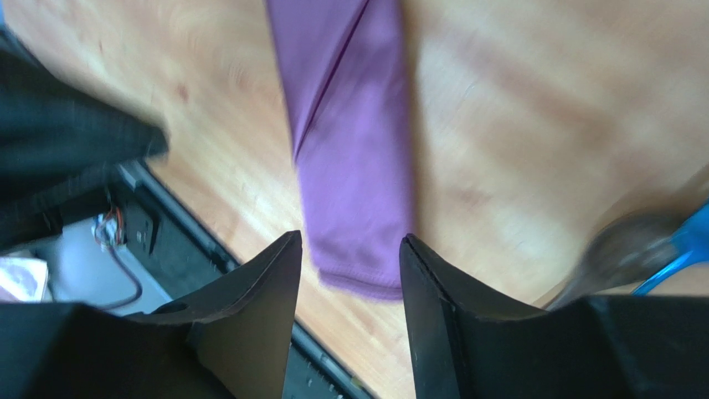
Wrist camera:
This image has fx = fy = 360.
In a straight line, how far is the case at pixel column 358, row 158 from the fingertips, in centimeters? 7.8 centimeters
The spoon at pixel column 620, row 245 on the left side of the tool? No
